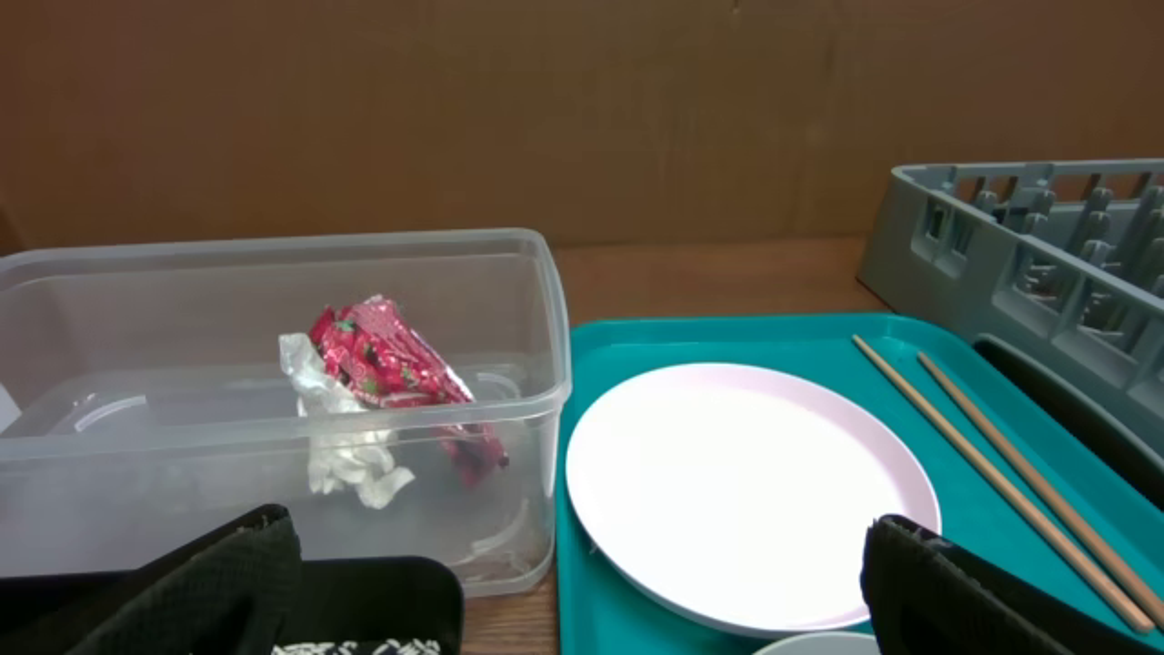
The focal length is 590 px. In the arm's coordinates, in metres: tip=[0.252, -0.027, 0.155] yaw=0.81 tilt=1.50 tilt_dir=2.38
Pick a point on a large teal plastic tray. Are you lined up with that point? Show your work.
Large teal plastic tray: at (615, 621)
Spot straight below the gripper: below the picture
Gap right in the picture ≈ 0.019 m
Gap up in the picture ≈ 0.092 m
Picture right, in the arm's axes = (cos(yaw), sin(yaw)) = (cos(0.81), sin(0.81)) = (0.689, 0.724)
Picture up, in the arm's axes = (-sin(yaw), cos(yaw)) = (-0.724, 0.689)
Move = gap right × picture right + gap up × picture up = 0.019 × (0.689, 0.724) + 0.092 × (-0.724, 0.689) = (-0.054, 0.077) m
New position = tip + move = (0.252, -0.027) + (-0.054, 0.077) = (0.198, 0.050) m
Distance to move = √((-0.054)² + 0.077²) = 0.094 m
Lined up (within 0.02 m)? 0.094 ≥ 0.02, so no
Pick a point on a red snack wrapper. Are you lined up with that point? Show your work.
Red snack wrapper: at (377, 355)
Spot straight below the gripper: below the picture
Gap right in the picture ≈ -0.107 m
Gap up in the picture ≈ 0.198 m
Picture right, in the arm's axes = (cos(yaw), sin(yaw)) = (cos(0.81), sin(0.81)) = (0.689, 0.724)
Picture up, in the arm's axes = (-sin(yaw), cos(yaw)) = (-0.724, 0.689)
Move = gap right × picture right + gap up × picture up = -0.107 × (0.689, 0.724) + 0.198 × (-0.724, 0.689) = (-0.217, 0.059) m
New position = tip + move = (0.252, -0.027) + (-0.217, 0.059) = (0.035, 0.032) m
Distance to move = √((-0.217)² + 0.059²) = 0.225 m
Lined up (within 0.02 m)? 0.225 ≥ 0.02, so no
